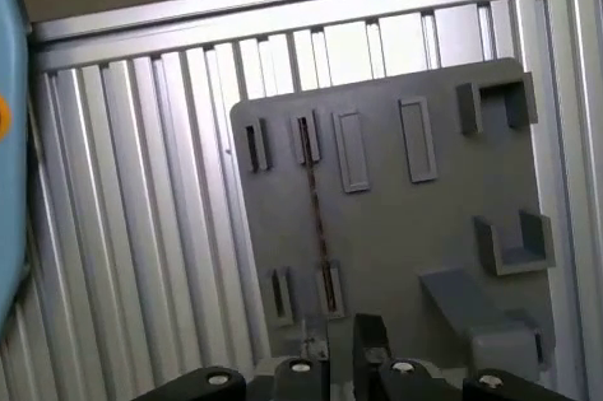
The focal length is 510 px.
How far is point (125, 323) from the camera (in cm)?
38.6
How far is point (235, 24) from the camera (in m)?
0.364
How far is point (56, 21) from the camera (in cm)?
37.0
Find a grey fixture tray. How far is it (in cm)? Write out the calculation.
Pixel: (440, 234)
Edges: (255, 259), (541, 215)
Apparent size = sqrt((541 - 255)^2 + (259 - 215)^2) = 289 px
Real size: about 19.9 cm
Depth = focal length * real size / apparent size = 510 * 19.9 / 289 = 35.1 cm
